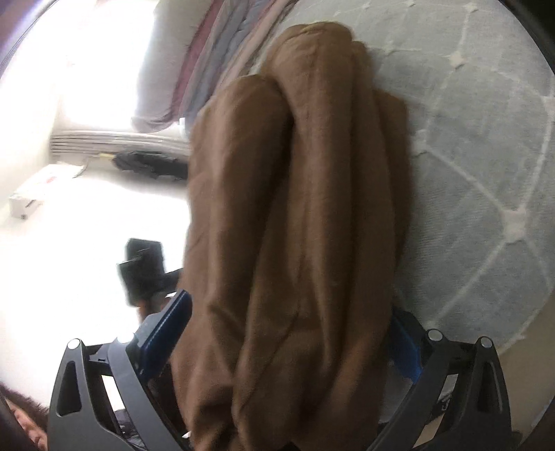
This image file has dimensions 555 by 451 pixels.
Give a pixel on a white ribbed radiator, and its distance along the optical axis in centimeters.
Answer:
(118, 142), 190.8 centimeters

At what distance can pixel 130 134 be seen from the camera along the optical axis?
1943 millimetres

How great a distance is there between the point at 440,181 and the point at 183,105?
98.0cm

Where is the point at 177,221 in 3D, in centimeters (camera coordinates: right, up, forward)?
(-105.1, 13.8, 209.6)

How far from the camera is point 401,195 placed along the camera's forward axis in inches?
4.34

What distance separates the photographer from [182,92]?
0.692 metres

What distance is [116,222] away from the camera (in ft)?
5.356

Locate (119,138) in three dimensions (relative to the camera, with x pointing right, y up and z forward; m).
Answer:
(-1.922, 1.172, 1.900)

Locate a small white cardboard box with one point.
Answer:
(31,201)

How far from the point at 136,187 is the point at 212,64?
2.013m

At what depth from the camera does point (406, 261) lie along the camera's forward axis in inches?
4.26

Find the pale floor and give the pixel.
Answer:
(86, 225)

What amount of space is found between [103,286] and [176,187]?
1574 mm

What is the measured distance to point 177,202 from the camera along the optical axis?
2.282 m

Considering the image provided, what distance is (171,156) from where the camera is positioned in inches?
90.77

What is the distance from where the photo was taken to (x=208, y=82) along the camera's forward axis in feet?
2.204

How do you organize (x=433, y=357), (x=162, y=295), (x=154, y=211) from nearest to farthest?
(x=433, y=357) → (x=162, y=295) → (x=154, y=211)

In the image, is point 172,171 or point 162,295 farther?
point 172,171

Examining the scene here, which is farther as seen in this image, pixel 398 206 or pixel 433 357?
pixel 398 206

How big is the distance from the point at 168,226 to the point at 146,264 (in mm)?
1854
